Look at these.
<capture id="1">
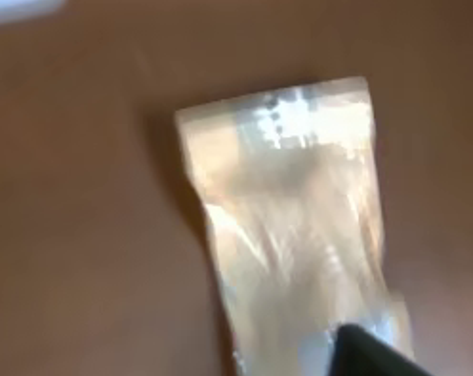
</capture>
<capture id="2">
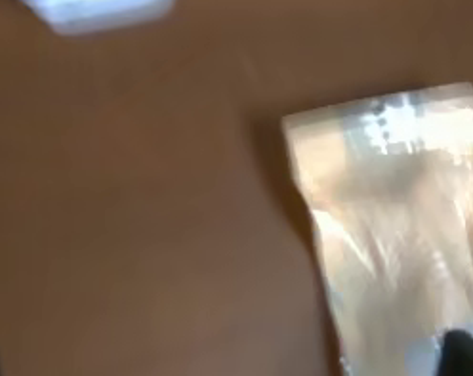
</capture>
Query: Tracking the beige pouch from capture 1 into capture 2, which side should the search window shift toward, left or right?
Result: right
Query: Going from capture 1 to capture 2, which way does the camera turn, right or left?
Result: left
